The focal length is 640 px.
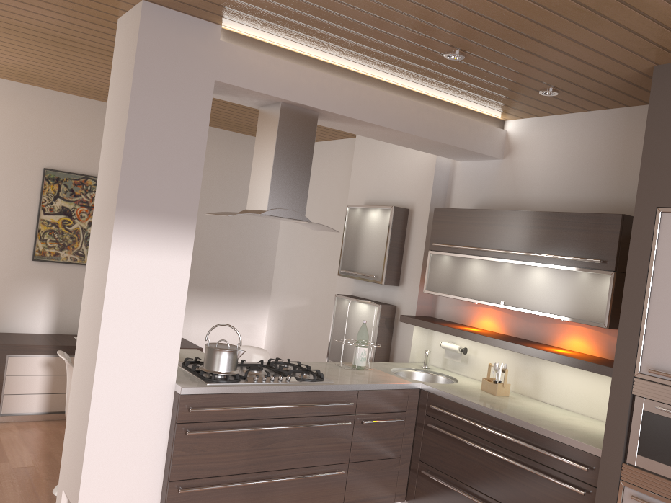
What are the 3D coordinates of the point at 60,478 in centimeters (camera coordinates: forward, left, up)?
(326, 141, -116)

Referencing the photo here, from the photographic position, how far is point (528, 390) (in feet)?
13.2

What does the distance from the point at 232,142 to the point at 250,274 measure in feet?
4.48

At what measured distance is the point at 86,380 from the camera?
3049 mm

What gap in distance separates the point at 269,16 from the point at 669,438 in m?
2.55

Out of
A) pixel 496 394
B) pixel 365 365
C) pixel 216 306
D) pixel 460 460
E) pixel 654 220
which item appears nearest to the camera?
pixel 654 220

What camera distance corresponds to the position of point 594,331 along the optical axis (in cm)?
371

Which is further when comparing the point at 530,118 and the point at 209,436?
the point at 530,118

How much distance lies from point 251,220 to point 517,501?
4.08 meters

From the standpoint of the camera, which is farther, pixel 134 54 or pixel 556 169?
pixel 556 169

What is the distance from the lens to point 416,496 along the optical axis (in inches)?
156

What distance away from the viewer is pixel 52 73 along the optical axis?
477 centimetres

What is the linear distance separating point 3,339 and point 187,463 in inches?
108

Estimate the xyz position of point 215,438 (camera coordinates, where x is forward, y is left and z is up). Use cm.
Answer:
(324, 61, -95)

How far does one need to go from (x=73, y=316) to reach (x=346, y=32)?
3.93 metres

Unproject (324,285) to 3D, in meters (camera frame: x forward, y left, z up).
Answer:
(6.01, 0.10, -0.32)

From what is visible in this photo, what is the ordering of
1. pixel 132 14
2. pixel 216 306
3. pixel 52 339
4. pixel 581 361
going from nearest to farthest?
pixel 132 14 < pixel 581 361 < pixel 52 339 < pixel 216 306

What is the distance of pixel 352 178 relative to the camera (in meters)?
5.56

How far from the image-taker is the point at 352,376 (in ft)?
13.0

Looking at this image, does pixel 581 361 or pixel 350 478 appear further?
pixel 350 478

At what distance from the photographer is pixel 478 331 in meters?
4.18

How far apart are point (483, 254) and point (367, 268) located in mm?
1189

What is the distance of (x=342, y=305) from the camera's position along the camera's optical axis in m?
5.22
